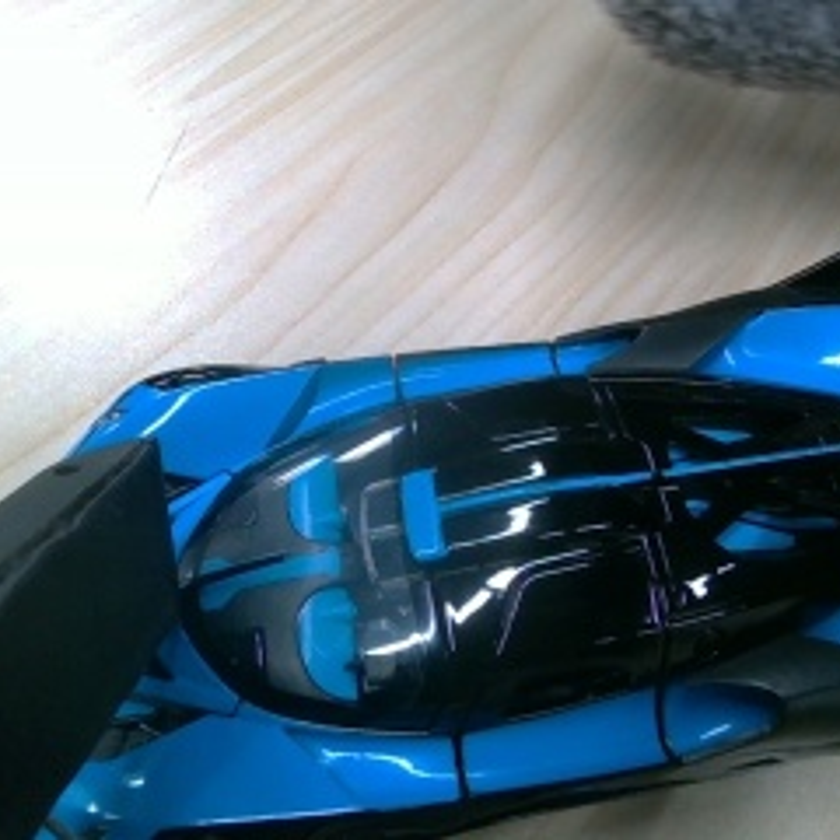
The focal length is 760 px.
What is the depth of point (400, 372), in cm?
11.5
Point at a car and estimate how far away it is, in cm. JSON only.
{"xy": [533, 547], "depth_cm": 8.9}
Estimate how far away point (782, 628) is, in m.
0.09
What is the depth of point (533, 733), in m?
0.09
